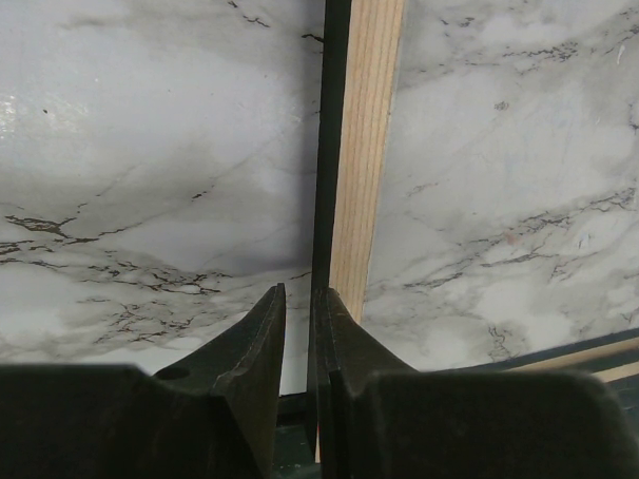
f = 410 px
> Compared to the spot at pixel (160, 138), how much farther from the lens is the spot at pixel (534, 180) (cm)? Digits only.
5.4
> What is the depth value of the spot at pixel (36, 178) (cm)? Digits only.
12.0
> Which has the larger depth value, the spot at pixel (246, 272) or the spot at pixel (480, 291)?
spot at pixel (480, 291)
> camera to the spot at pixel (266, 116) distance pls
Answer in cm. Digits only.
13.0
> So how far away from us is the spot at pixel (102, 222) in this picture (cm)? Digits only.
13.3
